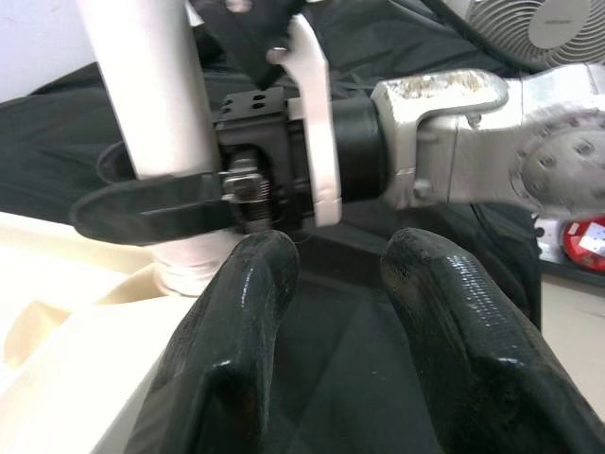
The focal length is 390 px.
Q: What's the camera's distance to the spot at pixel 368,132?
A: 15.6 cm.
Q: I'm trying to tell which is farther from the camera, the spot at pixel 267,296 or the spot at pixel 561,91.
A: The spot at pixel 561,91.
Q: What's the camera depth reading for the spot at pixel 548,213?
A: 16.4 cm.
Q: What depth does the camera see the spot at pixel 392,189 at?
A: 16.6 cm.
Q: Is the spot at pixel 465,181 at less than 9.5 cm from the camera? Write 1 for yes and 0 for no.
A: 0
